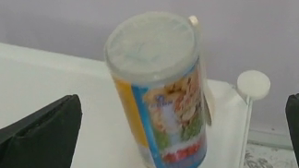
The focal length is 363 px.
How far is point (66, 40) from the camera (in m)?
0.63
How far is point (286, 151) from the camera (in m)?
0.68
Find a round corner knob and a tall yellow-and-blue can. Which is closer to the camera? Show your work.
Round corner knob: at (254, 84), depth ≈ 38.6 cm
Tall yellow-and-blue can: at (160, 98), depth ≈ 24.1 cm
Depths: 24.1 < 38.6
Answer: tall yellow-and-blue can
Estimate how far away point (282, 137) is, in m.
0.70
